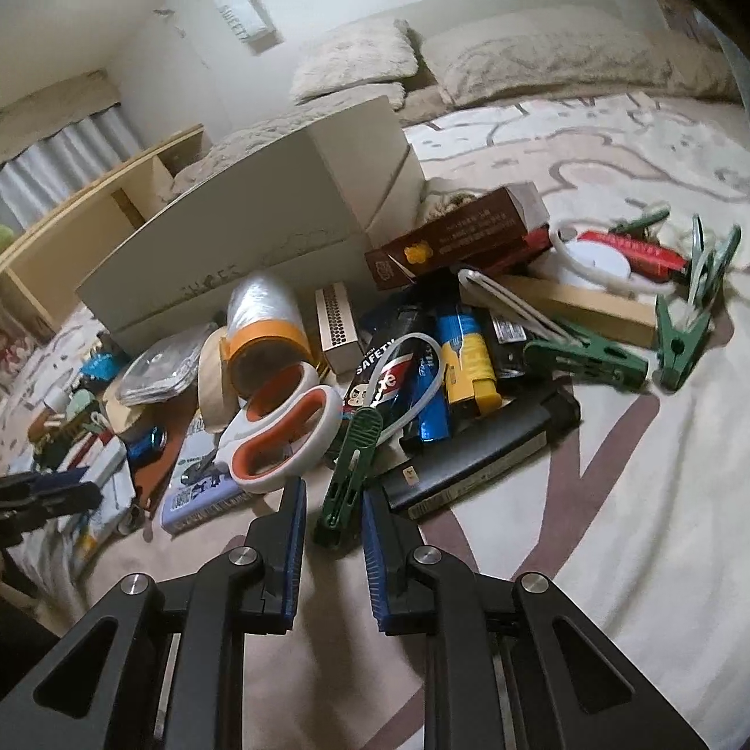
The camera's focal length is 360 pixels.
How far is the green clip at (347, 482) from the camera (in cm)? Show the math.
Physical size ≈ 5.0 cm
Opposite edges: (326, 547), (371, 408)
Size in the image = √((371 - 326)² + (547 - 408)²) = 146 px
Depth = focal length × physical size / size in the image = 360 × 5.0 / 146 = 12.3 cm
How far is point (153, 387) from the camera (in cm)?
21.0
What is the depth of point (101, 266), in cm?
24.9
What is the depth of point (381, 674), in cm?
8.2
